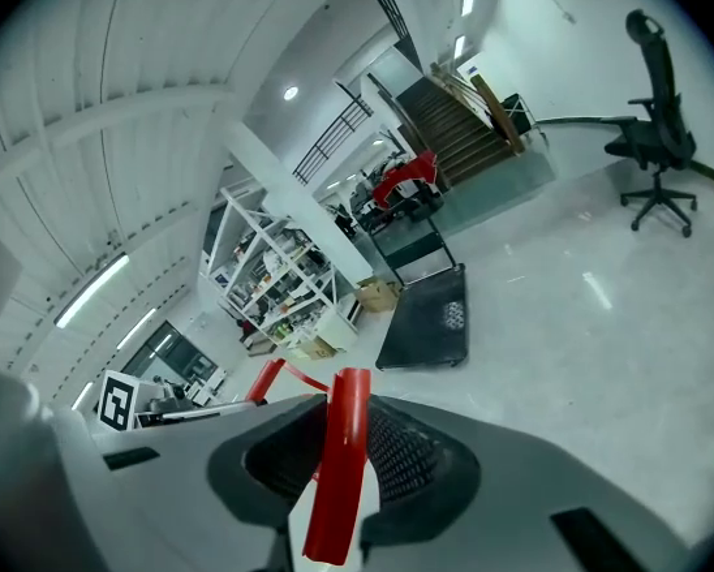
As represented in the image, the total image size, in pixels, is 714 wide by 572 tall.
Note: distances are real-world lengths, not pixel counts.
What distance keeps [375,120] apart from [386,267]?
6186 mm

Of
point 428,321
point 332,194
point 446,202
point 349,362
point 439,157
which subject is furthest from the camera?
point 332,194

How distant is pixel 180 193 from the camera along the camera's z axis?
208.2 cm

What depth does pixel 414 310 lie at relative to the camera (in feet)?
4.778

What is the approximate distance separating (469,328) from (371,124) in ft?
23.723

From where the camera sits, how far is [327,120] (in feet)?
18.967

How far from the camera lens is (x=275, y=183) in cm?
187.5

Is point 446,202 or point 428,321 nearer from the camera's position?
point 428,321

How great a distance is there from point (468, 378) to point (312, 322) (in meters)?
2.150

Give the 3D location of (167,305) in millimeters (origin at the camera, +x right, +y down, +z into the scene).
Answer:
(-5458, 459, 4287)

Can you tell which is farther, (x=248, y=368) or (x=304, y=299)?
(x=248, y=368)

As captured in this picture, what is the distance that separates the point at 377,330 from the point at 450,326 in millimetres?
910

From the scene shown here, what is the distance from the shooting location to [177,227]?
2597mm

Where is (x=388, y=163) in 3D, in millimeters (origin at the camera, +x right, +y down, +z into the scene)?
(449, -1705, 2517)

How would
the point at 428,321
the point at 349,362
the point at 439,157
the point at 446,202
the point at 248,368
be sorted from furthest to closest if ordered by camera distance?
1. the point at 248,368
2. the point at 439,157
3. the point at 446,202
4. the point at 349,362
5. the point at 428,321

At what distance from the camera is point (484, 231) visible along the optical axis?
5.150ft

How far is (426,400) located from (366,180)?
14.511ft

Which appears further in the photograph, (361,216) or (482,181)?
(361,216)

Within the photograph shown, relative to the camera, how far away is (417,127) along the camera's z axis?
401.4 centimetres

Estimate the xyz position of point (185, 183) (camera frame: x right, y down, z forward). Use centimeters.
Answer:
(-231.9, -147.0, 202.3)

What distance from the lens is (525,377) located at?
0.715 m

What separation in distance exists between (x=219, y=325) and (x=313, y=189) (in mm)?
6449

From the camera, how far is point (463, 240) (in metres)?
1.705
